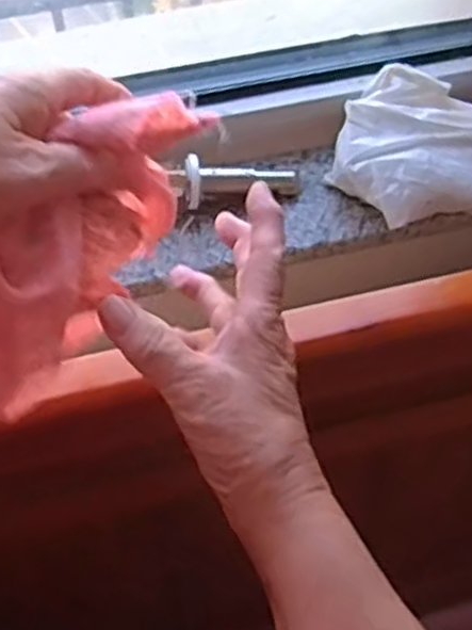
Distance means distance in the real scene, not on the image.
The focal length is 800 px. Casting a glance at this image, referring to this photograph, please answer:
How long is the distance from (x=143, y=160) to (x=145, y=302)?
0.193 metres

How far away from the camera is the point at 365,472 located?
707 mm

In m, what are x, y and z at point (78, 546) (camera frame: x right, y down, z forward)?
(-0.120, 0.173, 0.631)

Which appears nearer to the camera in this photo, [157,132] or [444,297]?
[157,132]

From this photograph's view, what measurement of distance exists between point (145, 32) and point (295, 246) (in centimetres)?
28.4

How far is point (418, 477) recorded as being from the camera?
75.0 cm

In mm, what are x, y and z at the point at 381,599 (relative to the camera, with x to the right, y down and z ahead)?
(59, 115, 344)

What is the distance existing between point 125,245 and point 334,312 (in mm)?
170

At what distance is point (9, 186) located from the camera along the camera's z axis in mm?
321

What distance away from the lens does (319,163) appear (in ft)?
2.039

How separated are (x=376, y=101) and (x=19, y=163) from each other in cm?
34.5

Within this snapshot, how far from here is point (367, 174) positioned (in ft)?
1.887

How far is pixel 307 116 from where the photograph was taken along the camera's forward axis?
71.7 cm

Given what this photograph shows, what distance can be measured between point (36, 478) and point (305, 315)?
21.3 centimetres

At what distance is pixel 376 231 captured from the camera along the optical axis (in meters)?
0.593

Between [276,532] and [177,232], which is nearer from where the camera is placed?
[276,532]

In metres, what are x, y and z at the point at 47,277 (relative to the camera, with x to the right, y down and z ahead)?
(-0.083, -0.017, 0.352)

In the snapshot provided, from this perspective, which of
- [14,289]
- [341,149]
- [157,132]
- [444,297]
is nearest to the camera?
[14,289]

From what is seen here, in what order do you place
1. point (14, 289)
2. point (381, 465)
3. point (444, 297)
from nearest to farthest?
point (14, 289)
point (444, 297)
point (381, 465)

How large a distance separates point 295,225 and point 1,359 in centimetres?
28.2

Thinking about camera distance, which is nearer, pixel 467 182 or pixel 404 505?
pixel 467 182

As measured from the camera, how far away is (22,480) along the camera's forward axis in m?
0.555

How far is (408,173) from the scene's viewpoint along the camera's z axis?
56.9 centimetres
